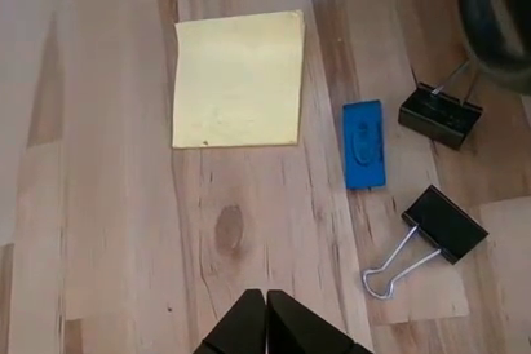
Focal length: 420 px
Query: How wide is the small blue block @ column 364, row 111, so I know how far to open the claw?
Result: It's about 1.9 centimetres across.
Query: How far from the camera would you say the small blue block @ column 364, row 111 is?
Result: Roughly 21.7 centimetres.
